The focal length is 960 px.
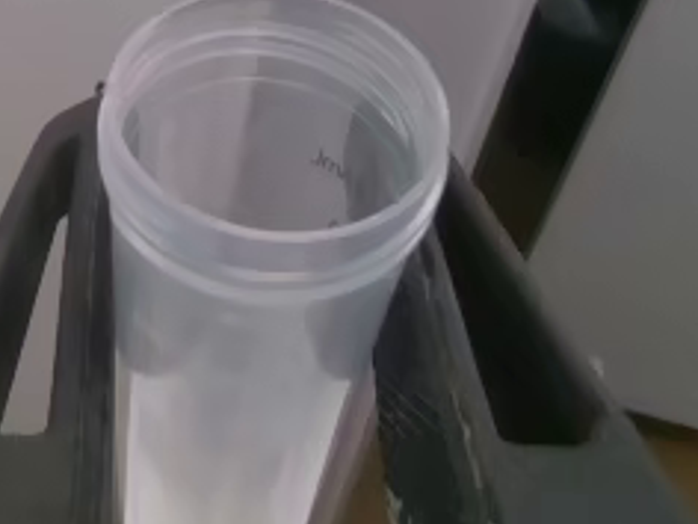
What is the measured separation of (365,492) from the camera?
4.593 ft

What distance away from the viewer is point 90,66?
83.7 cm

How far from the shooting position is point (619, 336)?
5.190 feet

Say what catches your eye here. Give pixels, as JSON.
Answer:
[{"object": "clear test tube", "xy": [267, 229]}]

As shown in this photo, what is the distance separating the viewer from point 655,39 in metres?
1.303

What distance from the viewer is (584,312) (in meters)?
1.556

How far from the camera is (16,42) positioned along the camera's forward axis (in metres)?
0.879

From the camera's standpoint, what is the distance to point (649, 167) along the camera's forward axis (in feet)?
4.638
